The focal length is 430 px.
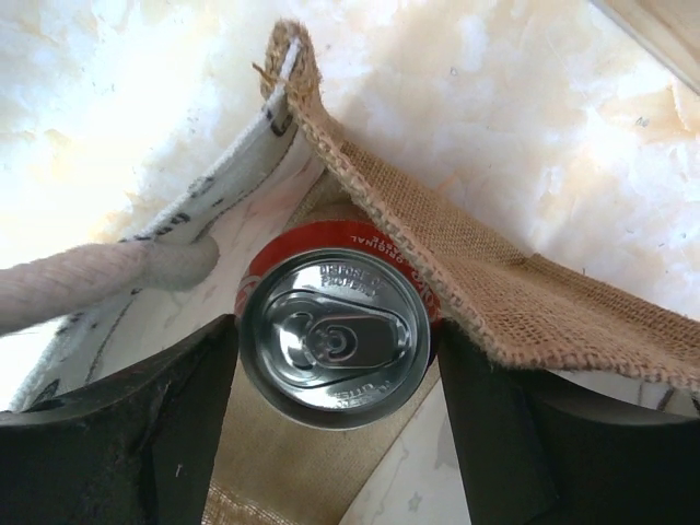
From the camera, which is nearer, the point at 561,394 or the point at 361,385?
the point at 561,394

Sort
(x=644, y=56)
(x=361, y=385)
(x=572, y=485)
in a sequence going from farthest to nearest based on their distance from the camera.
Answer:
(x=644, y=56) → (x=361, y=385) → (x=572, y=485)

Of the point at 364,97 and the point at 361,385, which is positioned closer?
the point at 361,385

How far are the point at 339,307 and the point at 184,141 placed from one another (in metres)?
0.153

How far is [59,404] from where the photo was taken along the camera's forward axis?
0.078m

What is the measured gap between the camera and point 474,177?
0.222 meters

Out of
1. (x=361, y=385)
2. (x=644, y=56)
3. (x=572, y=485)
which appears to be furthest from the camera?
(x=644, y=56)

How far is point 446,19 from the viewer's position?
0.207 m

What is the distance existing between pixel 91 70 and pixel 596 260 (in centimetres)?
28.1

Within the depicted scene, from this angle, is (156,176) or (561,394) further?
(156,176)

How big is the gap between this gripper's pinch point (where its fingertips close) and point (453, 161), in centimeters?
11.8

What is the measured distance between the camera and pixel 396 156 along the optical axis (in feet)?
0.723

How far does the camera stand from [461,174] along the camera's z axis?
222 millimetres

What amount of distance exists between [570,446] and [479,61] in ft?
0.651

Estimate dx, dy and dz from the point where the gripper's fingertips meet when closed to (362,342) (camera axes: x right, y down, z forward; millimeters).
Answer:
(7, 1, -32)

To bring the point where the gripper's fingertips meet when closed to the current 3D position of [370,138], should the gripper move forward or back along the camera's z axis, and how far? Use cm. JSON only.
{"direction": "forward", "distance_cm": 7.0}

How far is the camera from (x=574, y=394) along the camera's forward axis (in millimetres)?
83

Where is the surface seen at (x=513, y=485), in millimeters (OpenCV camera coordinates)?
(33, 44, 85)

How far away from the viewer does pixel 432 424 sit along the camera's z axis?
0.230m

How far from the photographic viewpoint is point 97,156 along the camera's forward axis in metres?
0.222

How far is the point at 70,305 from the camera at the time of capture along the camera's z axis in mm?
64

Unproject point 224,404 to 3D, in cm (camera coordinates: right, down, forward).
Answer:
(-3.9, 4.3, 13.3)

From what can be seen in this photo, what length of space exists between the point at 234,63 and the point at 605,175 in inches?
7.80

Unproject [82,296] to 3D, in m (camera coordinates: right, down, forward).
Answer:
(-0.041, 0.005, 0.066)

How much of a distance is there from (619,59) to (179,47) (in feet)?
0.717

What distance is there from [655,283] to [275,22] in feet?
0.796

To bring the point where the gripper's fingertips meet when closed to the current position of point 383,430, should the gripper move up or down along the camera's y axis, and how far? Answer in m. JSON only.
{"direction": "down", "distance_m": 0.075}
